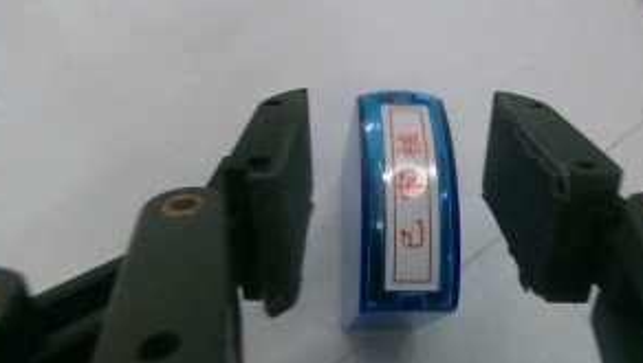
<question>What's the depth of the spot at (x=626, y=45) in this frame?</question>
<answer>The camera is 7in from the spot at (x=626, y=45).</answer>
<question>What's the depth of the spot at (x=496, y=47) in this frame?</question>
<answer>The camera is 7in from the spot at (x=496, y=47).</answer>
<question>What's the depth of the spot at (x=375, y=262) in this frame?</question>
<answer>The camera is 4in from the spot at (x=375, y=262).</answer>
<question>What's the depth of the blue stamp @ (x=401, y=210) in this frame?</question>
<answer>The camera is 4in from the blue stamp @ (x=401, y=210).</answer>
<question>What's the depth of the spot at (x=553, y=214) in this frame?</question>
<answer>The camera is 3in from the spot at (x=553, y=214).</answer>
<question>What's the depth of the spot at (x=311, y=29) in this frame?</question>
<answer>The camera is 7in from the spot at (x=311, y=29).</answer>
